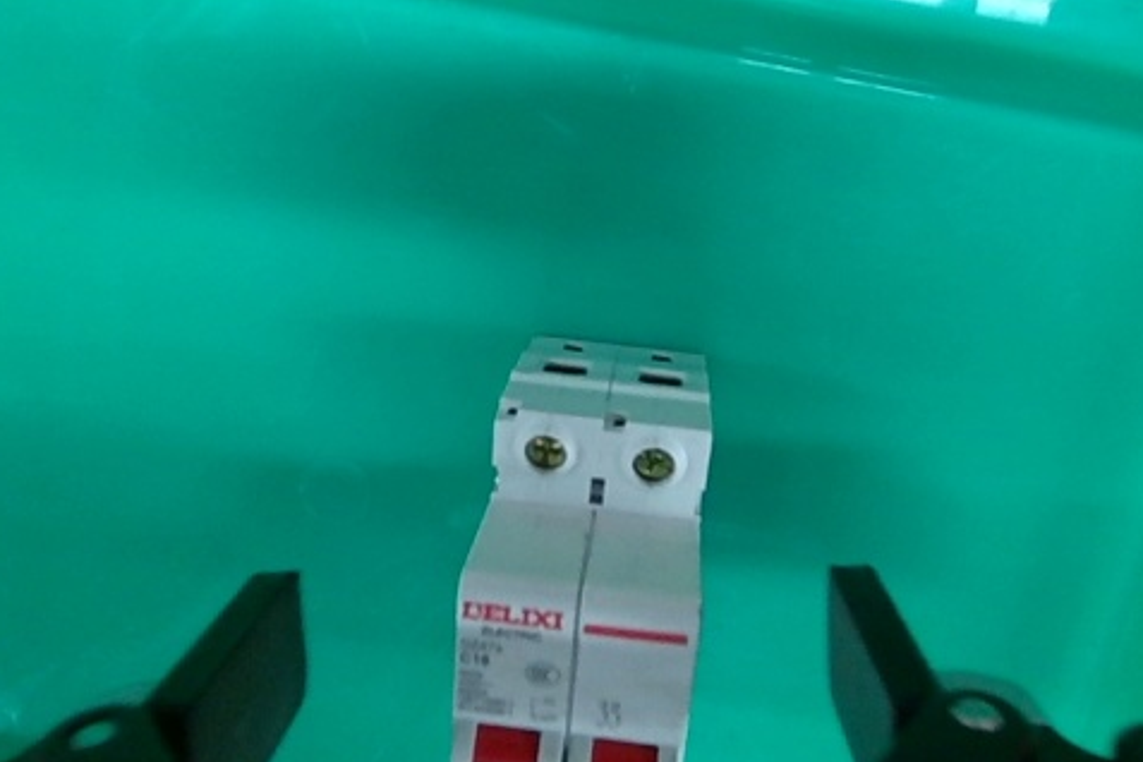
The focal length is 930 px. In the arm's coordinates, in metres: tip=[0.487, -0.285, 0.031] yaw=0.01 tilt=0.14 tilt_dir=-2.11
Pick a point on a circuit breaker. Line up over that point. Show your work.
Circuit breaker: at (585, 583)
Where the gripper would land: (565, 588)
Gap right in the picture ≈ 0.007 m
Gap up in the picture ≈ 0.019 m
Picture right, in the arm's axes = (cos(yaw), sin(yaw)) = (cos(0.01), sin(0.01)) = (1.000, 0.010)
Picture up, in the arm's axes = (-sin(yaw), cos(yaw)) = (-0.010, 1.000)
Move = gap right × picture right + gap up × picture up = 0.007 × (1.000, 0.010) + 0.019 × (-0.010, 1.000) = (0.007, 0.019) m
Target = tip + move = (0.487, -0.285) + (0.007, 0.019) = (0.494, -0.266) m
Distance to move = √(0.007² + 0.019²) = 0.02025 m
Already lined up (within 0.02 m)? 0.02025 ≥ 0.02, so no
